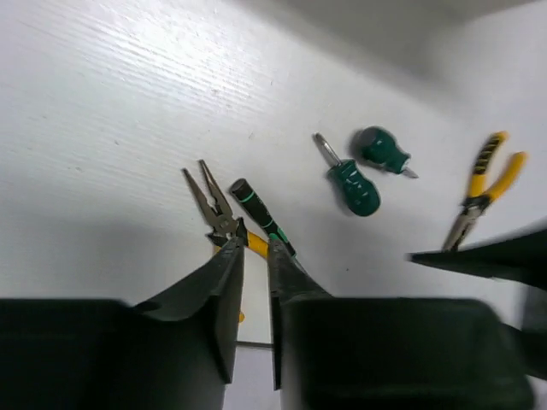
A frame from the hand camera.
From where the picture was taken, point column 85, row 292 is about 283 mm away.
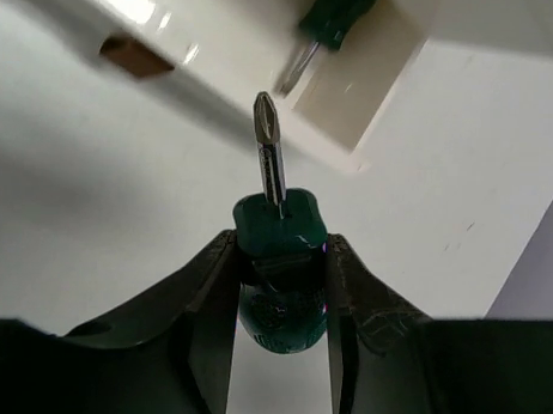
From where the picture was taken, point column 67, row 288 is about 276 mm away.
